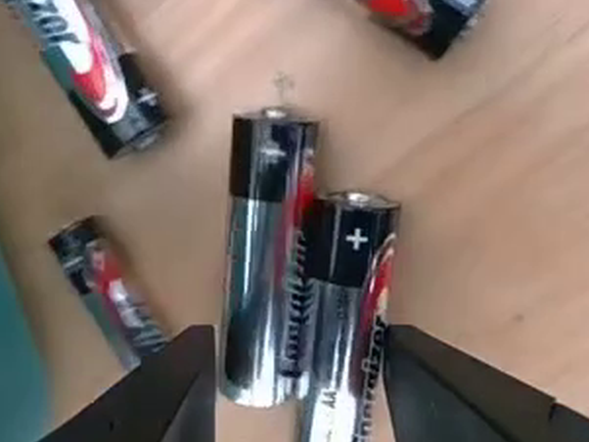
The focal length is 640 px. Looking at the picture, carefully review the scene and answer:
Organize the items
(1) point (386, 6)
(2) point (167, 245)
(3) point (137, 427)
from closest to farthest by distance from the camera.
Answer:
(3) point (137, 427) → (1) point (386, 6) → (2) point (167, 245)

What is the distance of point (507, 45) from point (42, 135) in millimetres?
81

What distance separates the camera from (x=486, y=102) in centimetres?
10.3

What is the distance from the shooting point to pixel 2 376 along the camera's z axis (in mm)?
102

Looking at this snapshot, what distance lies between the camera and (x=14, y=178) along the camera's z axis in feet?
0.383

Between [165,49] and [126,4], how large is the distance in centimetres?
1.0

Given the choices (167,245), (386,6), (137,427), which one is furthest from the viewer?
(167,245)

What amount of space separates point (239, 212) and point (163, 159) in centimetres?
2.0

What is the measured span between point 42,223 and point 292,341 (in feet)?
0.175

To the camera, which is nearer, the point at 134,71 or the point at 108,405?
the point at 108,405

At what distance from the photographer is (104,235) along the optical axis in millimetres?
117

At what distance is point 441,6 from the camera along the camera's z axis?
94 mm

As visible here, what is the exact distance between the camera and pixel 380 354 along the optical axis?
0.109 metres

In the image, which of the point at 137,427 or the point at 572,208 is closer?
the point at 137,427

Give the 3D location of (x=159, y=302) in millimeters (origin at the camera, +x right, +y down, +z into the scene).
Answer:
(-26, 15, 119)

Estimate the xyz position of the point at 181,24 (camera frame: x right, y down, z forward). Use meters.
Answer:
(-0.019, -0.033, 0.106)

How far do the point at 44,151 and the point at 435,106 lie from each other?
0.229 feet

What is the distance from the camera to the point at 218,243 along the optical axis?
114mm

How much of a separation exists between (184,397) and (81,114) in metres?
0.052

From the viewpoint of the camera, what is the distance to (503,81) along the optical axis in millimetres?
102

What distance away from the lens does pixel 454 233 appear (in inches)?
4.28

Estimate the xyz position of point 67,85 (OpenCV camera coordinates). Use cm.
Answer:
(-3.7, -2.2, 10.2)

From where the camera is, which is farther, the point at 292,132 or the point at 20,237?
the point at 20,237
